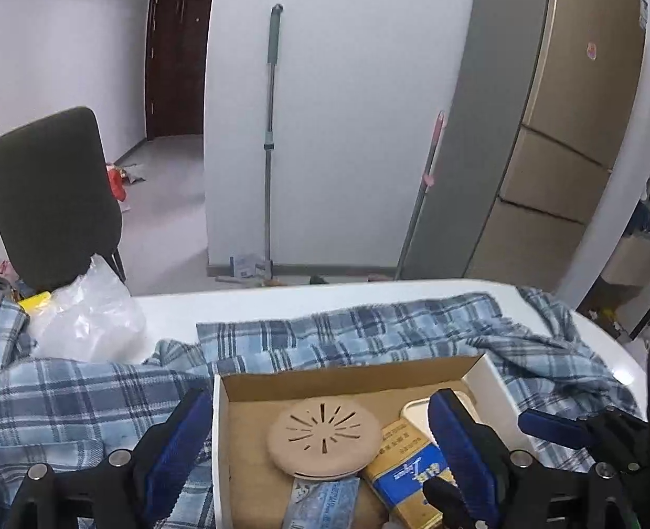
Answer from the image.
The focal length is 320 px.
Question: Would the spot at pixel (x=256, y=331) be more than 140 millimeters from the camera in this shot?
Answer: Yes.

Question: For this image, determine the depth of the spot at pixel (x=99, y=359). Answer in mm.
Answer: 196 millimeters or so.

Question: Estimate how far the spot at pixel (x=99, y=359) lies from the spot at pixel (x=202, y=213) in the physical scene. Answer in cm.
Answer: Best guess: 195.0 centimeters.

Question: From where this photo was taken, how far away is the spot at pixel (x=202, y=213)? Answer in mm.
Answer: Around 1996 millimeters.

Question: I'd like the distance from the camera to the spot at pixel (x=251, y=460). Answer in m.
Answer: About 0.198 meters.

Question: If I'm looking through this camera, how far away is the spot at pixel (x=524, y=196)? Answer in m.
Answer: The depth is 0.872 meters.

